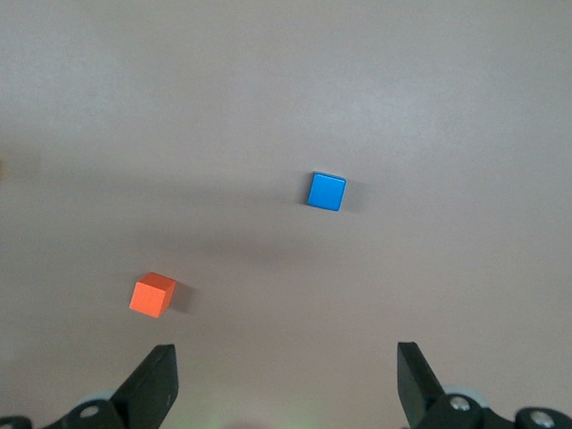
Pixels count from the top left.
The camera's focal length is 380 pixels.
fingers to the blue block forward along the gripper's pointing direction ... 41.8 cm
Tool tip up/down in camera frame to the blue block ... up
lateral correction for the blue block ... right
